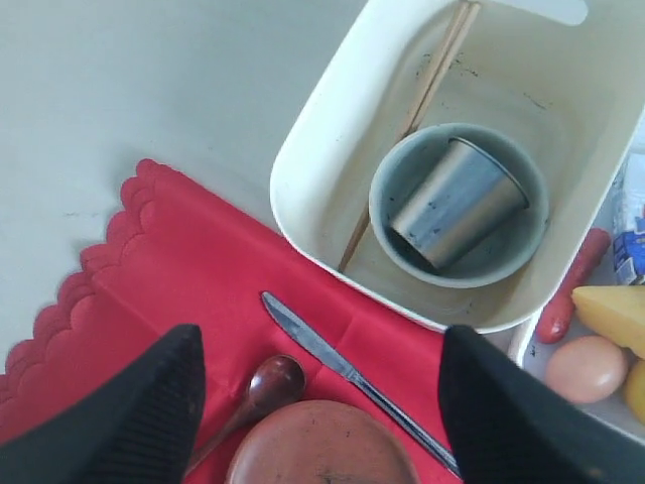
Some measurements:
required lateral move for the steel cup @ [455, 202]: right
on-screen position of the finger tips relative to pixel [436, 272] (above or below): below
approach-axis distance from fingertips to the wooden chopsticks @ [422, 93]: 362 mm
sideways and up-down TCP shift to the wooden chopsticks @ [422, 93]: 96 mm to the right / 25 mm up
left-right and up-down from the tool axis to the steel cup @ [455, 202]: 95 mm to the right / 35 mm down
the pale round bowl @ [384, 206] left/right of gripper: right
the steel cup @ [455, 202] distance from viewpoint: 348 mm
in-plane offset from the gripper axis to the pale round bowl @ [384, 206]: 52 mm to the right / 51 mm down
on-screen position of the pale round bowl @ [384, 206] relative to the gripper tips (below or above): above
